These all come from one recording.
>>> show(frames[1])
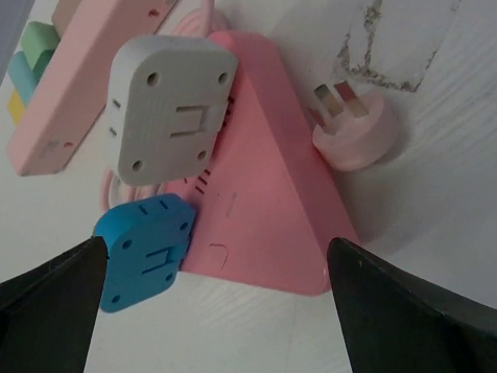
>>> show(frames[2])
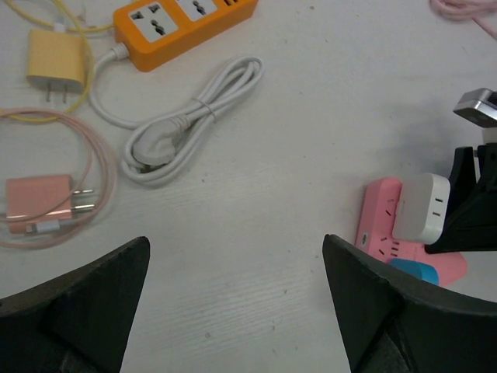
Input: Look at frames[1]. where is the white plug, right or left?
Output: Left.
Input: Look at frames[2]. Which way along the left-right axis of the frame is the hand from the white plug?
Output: Left.
